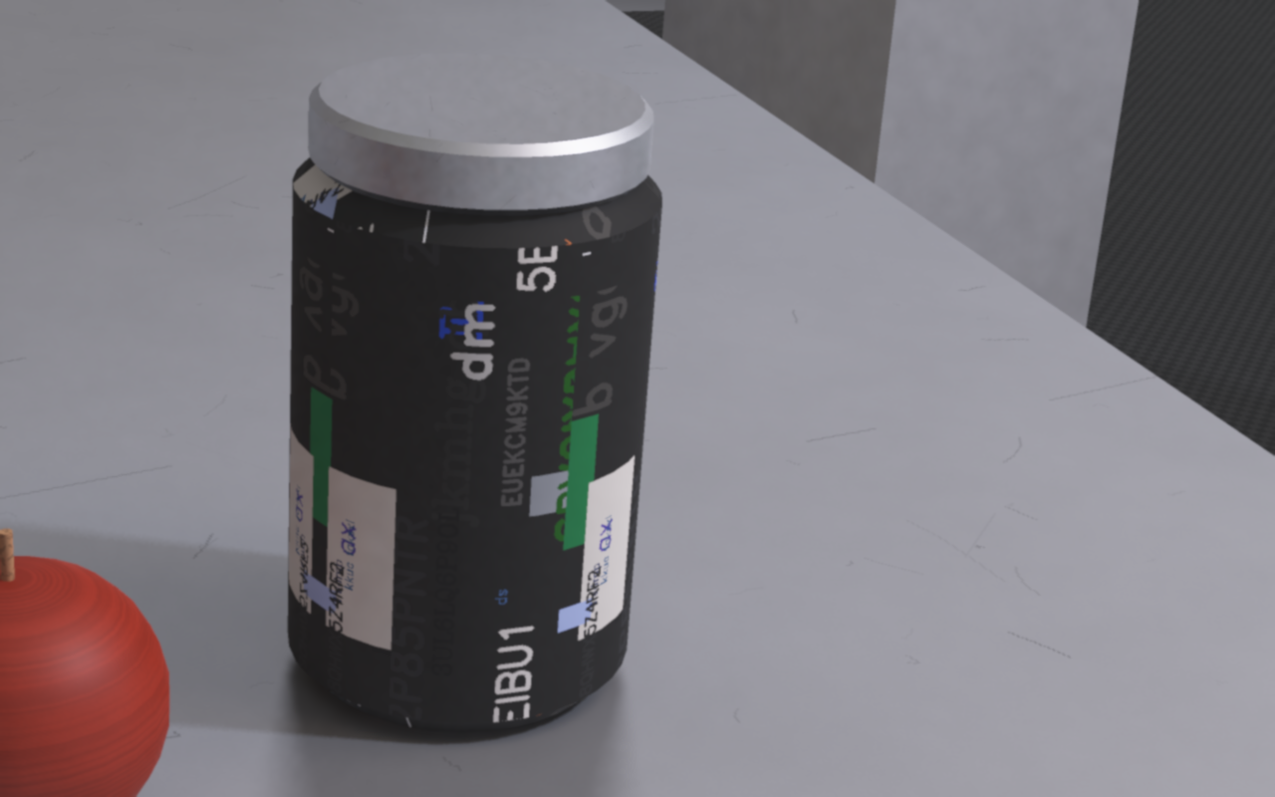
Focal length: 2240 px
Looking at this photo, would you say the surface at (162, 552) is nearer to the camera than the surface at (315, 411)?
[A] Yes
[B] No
B
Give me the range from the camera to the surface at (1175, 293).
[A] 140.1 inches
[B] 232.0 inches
A
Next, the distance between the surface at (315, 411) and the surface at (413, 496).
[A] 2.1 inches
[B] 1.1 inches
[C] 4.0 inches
B
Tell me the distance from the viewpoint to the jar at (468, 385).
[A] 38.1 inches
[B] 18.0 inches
B
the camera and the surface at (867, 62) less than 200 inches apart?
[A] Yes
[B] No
A
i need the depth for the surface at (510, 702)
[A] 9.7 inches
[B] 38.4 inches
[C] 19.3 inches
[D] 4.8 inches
C
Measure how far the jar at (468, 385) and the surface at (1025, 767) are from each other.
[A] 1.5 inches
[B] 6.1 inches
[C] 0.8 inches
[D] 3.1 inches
B
